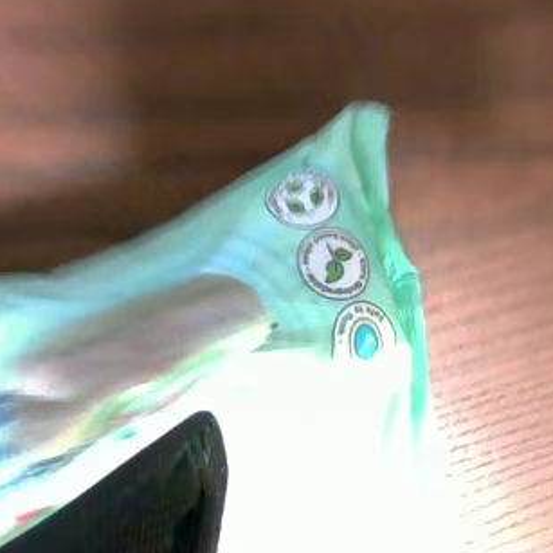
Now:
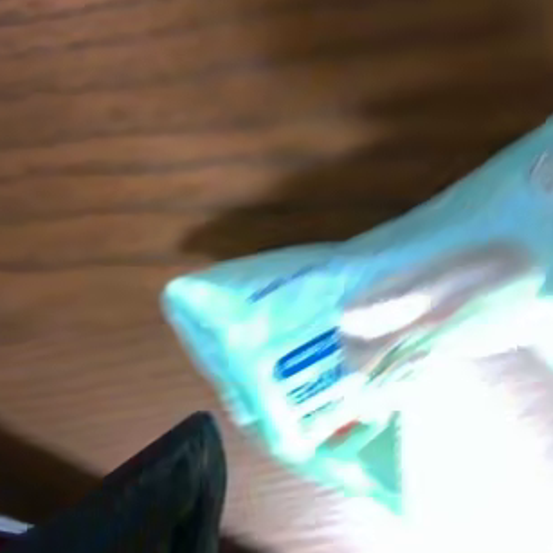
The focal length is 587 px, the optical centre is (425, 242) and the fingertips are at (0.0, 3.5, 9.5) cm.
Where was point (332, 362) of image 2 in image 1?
[0, 439]
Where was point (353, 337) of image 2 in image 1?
[32, 401]
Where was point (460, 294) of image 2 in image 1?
[170, 346]
